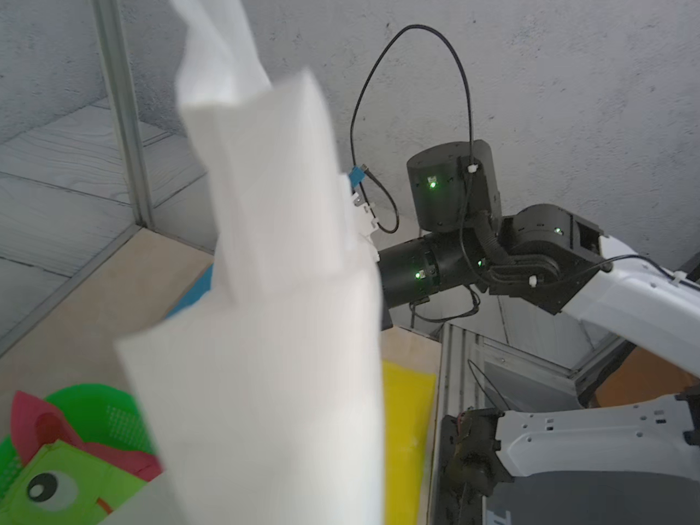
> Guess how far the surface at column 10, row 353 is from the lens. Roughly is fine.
0.53 m
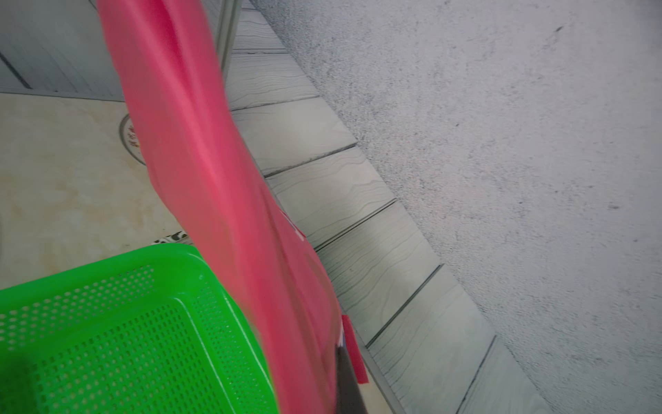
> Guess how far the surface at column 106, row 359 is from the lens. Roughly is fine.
0.29 m
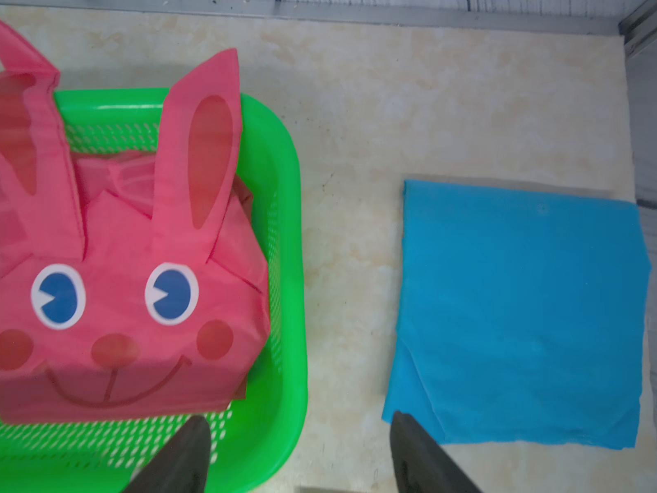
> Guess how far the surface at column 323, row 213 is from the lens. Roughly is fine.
0.30 m
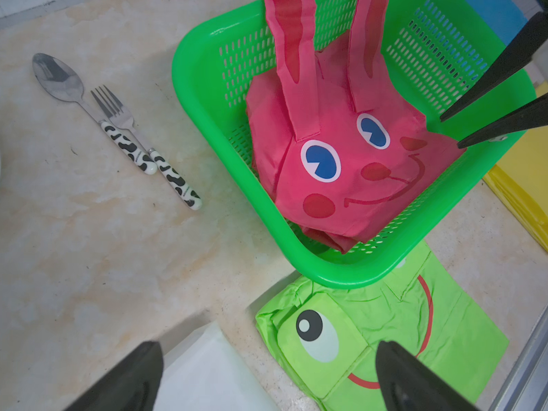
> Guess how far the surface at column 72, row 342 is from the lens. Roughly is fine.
0.20 m
